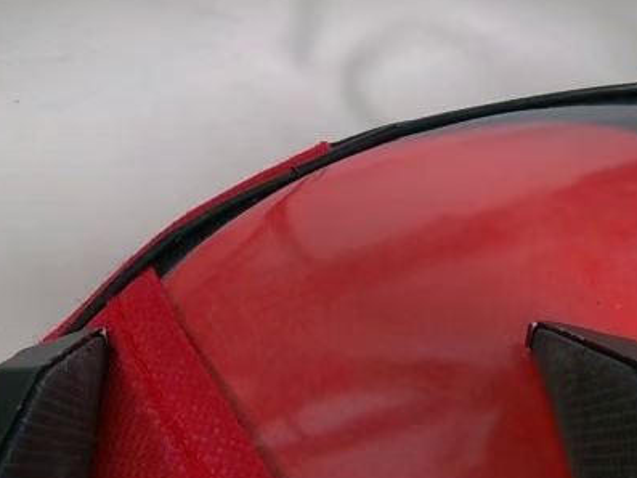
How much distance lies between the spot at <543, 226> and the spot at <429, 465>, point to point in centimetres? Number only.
5.5
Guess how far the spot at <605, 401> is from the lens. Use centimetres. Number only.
8.2
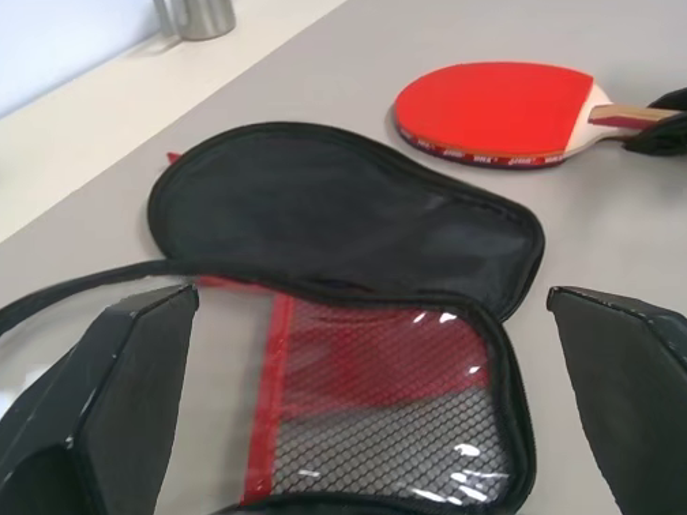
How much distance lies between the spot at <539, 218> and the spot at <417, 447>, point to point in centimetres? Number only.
19.1
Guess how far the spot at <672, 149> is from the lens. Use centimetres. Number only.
38.4
